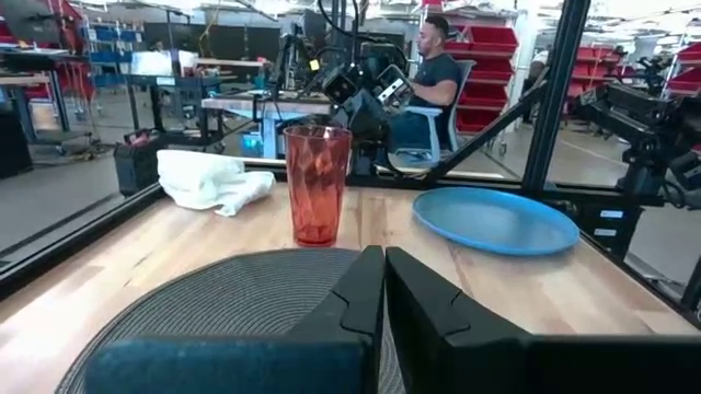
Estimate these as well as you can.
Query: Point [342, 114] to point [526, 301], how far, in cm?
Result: 38.3 cm
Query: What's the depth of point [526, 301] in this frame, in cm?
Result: 41.4 cm
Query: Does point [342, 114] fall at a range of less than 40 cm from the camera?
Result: nope
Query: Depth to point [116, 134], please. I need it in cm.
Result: 431.5 cm
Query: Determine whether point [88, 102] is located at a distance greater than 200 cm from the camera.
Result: yep
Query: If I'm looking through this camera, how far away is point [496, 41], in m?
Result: 3.482 m
